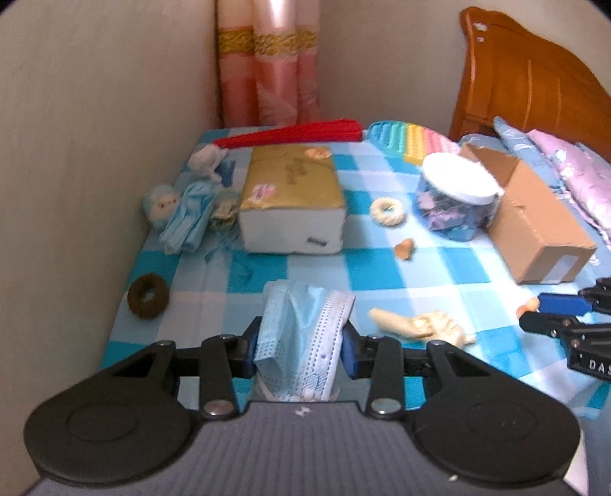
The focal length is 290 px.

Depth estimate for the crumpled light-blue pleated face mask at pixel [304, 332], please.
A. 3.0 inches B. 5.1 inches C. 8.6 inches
B. 5.1 inches
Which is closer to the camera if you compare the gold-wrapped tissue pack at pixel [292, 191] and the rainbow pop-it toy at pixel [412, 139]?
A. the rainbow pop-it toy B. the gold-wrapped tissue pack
B. the gold-wrapped tissue pack
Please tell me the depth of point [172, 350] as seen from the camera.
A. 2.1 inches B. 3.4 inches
B. 3.4 inches
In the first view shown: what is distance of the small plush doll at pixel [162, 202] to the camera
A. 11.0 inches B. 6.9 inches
A. 11.0 inches
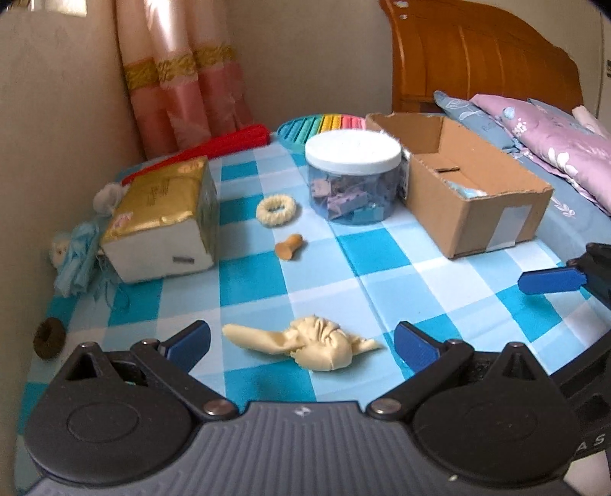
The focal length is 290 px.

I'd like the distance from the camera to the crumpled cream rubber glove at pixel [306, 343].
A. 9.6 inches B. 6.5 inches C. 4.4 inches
B. 6.5 inches
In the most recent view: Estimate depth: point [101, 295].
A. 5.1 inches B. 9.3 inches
B. 9.3 inches
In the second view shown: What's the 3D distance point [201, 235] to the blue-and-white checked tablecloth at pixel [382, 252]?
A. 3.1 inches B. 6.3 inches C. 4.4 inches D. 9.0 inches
B. 6.3 inches
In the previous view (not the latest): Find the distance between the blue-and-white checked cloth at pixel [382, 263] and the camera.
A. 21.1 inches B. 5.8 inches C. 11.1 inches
C. 11.1 inches
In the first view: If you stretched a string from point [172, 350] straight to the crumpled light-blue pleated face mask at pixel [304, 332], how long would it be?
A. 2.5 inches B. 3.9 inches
A. 2.5 inches
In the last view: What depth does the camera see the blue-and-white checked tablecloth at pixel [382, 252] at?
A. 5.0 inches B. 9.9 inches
B. 9.9 inches
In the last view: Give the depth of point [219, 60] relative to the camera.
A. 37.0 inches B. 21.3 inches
B. 21.3 inches
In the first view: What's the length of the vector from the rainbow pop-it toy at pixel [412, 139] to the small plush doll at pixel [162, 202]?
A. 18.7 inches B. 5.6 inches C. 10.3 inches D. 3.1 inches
A. 18.7 inches
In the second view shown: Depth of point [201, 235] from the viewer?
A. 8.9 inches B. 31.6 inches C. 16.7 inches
A. 8.9 inches
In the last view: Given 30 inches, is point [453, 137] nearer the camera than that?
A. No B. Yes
B. Yes
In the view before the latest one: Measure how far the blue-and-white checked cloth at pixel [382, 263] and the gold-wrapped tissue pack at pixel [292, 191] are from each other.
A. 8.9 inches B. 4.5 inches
B. 4.5 inches
